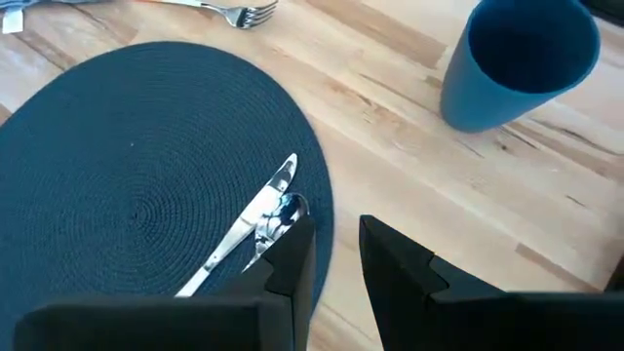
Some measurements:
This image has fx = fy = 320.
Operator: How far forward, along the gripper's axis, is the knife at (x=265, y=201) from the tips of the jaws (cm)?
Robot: It's 17 cm.
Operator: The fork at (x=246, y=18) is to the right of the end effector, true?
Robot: no
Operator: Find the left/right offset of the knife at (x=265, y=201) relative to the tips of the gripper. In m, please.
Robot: It's 0.05 m left.
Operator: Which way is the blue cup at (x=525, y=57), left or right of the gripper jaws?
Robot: I'd say right.
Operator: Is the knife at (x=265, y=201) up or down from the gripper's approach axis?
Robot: To aim directly at the knife at (x=265, y=201), the end effector must shift, in its own frame, down.
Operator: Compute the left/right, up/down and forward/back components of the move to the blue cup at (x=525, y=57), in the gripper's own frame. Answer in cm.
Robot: Move 16 cm right, 6 cm up and 17 cm forward.
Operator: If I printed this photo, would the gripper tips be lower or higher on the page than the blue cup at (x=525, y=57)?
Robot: The gripper tips are lower in the photo.
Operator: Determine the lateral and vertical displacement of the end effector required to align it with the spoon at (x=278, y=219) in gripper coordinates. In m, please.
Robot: The sideways and vertical offset from the gripper's axis to the spoon at (x=278, y=219) is 0.04 m left and 0.08 m down.
